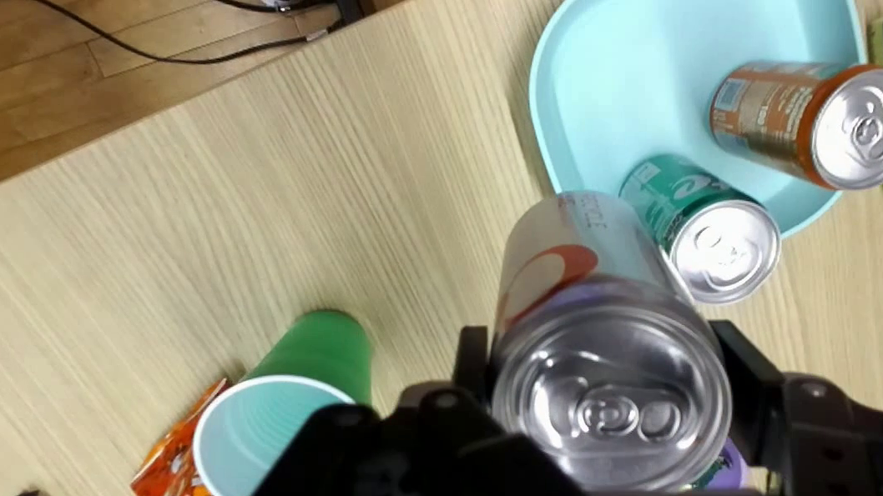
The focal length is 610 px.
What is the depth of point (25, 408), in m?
0.416
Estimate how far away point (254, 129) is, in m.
0.360
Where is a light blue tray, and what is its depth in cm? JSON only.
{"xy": [635, 57], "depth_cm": 36.0}
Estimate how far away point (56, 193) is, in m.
0.365
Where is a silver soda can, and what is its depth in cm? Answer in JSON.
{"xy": [613, 387], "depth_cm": 13.9}
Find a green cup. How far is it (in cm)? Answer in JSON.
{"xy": [309, 376], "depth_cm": 29.5}
